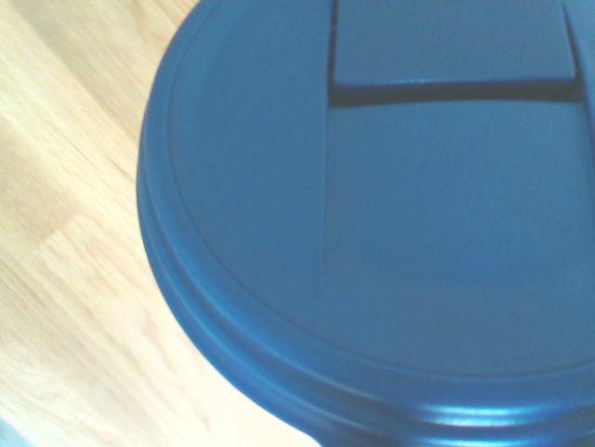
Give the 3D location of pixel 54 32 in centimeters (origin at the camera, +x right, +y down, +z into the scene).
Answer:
(-15.8, -12.0, 36.9)

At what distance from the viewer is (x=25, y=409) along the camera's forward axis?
1.324 ft

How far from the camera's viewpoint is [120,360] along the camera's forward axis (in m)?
0.413

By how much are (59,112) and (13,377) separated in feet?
0.616

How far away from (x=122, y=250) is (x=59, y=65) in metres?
0.130

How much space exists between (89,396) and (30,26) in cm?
25.6

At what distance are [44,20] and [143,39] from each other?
2.43 inches

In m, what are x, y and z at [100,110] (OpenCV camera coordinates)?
(-0.134, -0.073, 0.383)

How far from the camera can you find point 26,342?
0.399 meters

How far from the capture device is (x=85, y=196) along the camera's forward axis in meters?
0.390

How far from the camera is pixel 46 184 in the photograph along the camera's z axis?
38.5 centimetres

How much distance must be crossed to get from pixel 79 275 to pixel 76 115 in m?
0.111

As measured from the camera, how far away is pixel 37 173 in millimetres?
382

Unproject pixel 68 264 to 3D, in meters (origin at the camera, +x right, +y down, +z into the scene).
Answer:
(-0.161, 0.032, 0.398)

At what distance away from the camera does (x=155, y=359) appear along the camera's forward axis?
1.369ft

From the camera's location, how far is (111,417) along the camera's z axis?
415 mm

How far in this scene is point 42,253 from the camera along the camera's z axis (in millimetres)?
394

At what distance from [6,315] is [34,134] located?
0.126 meters
